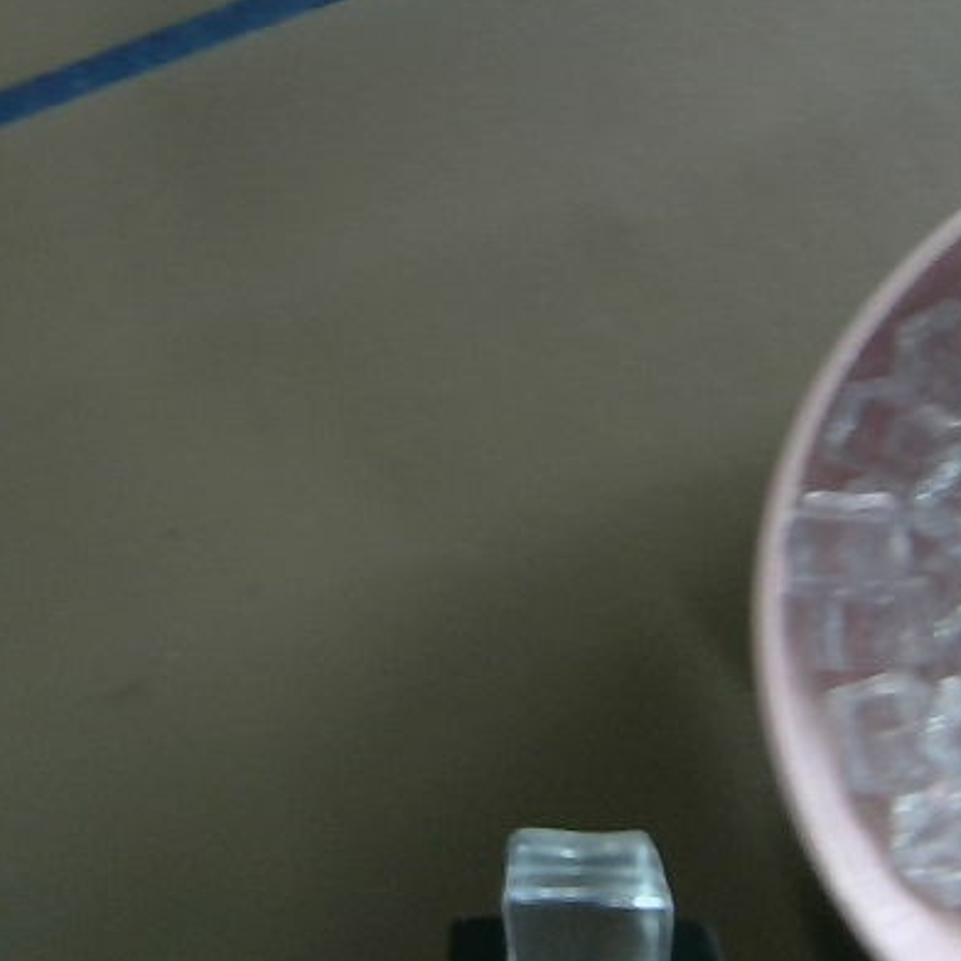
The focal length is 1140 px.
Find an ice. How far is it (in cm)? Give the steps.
Pixel: (588, 903)
Opposite edges: (505, 899), (669, 899)
Span in pixels = 669 - 505 = 164 px
True span ≈ 2.0 cm
Distance = focal length · true span / span in pixels = 1140 · 2.0 / 164 = 13.9 cm
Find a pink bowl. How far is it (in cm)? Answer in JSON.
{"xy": [905, 932], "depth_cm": 22.9}
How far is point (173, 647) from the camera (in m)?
0.329
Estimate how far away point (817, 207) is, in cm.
30.9
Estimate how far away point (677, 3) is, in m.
0.312
